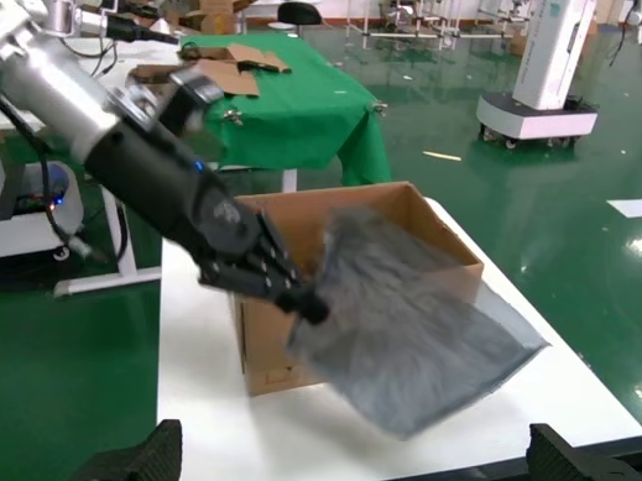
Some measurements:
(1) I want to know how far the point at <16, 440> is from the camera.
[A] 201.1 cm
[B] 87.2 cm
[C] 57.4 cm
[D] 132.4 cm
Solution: D
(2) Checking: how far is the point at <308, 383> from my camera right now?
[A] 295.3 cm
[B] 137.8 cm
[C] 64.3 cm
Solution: C
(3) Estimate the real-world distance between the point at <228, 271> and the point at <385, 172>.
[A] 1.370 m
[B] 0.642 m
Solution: A
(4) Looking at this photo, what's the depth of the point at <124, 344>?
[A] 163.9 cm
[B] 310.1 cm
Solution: A
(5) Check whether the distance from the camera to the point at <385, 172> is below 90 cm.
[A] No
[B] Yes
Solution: A
